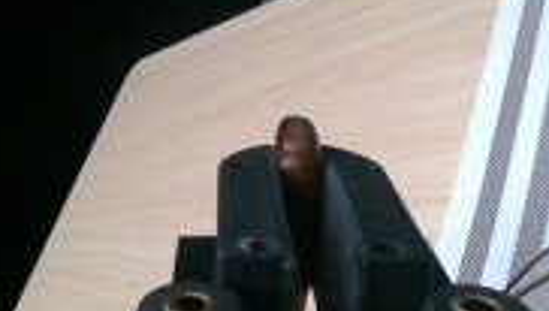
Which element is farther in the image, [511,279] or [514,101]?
[514,101]

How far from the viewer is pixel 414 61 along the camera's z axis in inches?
14.75

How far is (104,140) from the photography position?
0.701m

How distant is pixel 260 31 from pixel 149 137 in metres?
0.152

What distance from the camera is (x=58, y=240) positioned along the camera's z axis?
655 millimetres

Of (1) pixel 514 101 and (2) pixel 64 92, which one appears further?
(2) pixel 64 92

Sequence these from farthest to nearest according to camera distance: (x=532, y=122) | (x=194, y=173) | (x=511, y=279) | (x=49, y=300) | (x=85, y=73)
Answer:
(x=85, y=73) > (x=49, y=300) > (x=194, y=173) > (x=532, y=122) > (x=511, y=279)

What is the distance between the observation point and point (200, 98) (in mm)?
569

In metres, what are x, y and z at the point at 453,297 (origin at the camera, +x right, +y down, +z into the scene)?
(0.019, 0.015, 0.071)

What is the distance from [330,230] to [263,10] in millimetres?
486

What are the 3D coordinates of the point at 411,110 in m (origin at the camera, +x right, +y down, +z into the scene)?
(0.073, -0.024, 0.357)

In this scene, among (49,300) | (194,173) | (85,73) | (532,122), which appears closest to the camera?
(532,122)

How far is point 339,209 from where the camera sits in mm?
90

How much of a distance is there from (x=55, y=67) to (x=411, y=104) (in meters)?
1.105

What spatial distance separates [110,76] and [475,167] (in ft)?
3.944

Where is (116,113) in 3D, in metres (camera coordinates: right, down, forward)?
(-0.177, -0.047, 0.719)

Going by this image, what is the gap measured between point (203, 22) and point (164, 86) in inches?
38.08

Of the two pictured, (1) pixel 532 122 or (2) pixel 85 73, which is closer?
(1) pixel 532 122

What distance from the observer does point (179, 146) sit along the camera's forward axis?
551 millimetres

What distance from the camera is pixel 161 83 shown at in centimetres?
66.3

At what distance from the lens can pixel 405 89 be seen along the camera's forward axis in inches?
14.51

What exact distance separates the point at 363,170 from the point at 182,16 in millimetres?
1494

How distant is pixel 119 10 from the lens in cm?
142.1
